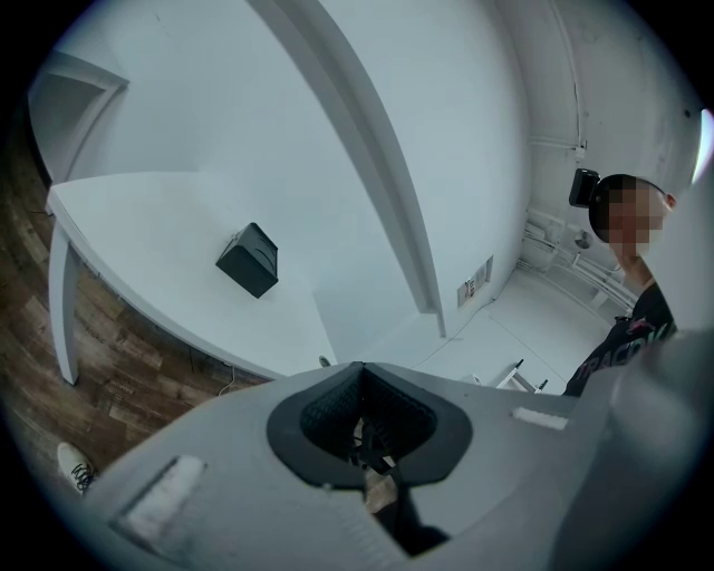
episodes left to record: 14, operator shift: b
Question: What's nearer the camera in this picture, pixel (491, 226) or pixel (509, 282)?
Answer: pixel (491, 226)

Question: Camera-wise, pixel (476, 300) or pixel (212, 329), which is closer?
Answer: pixel (212, 329)

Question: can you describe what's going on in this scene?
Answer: this is a wide fisheye view of a room with white walls and a wood-look floor, with part of the gripper across the bottom. a dark box-shaped object sits on a white table. on the right there's a person in a dark shirt with their face pixelated.

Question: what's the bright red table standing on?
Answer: the table is actually white, and it's standing on a brown wood-look floor.

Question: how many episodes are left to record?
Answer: 14 episodes

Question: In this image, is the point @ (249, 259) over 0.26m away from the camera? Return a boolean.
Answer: True

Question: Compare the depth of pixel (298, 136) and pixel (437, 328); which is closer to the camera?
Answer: pixel (298, 136)

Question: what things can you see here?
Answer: a white table, a dark box-shaped object, a person in a dark shirt, a shoe, a wood-look floor, white walls and part of the gripper.

